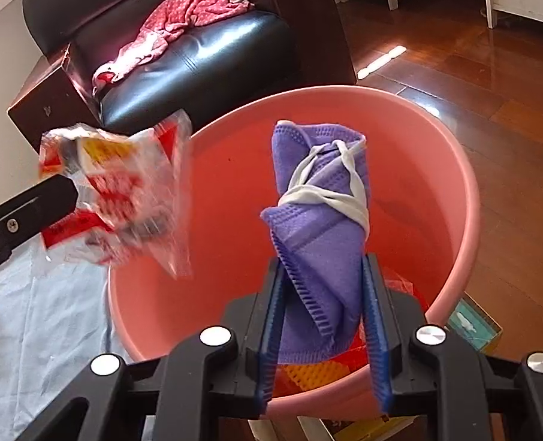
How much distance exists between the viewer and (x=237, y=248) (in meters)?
0.320

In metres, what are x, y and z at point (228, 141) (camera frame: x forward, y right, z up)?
(0.281, -0.034, 0.060)

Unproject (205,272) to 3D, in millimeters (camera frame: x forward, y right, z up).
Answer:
(298, -54, -43)

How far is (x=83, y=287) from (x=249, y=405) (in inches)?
10.50

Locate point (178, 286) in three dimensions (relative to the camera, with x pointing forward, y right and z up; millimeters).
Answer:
(268, -69, -50)

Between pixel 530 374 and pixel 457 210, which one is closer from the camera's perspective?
pixel 530 374

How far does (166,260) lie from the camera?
0.534 ft

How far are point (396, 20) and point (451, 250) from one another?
148.1 cm

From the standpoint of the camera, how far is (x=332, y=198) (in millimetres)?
126

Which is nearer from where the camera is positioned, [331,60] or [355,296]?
[355,296]

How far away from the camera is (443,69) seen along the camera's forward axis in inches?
40.21

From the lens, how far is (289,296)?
0.115 m

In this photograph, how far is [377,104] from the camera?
0.226 meters

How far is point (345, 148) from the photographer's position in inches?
5.46

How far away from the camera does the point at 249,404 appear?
0.070m

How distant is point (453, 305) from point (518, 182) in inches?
28.47

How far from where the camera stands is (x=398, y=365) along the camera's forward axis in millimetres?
74

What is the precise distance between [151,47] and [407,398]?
114.7cm

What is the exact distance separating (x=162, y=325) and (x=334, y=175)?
0.499 feet

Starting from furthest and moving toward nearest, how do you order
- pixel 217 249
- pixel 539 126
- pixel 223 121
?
pixel 539 126
pixel 217 249
pixel 223 121

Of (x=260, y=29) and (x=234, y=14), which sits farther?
(x=234, y=14)

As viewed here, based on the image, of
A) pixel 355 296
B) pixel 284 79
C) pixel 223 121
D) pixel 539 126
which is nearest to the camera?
pixel 355 296

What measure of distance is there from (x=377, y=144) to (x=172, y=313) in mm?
186
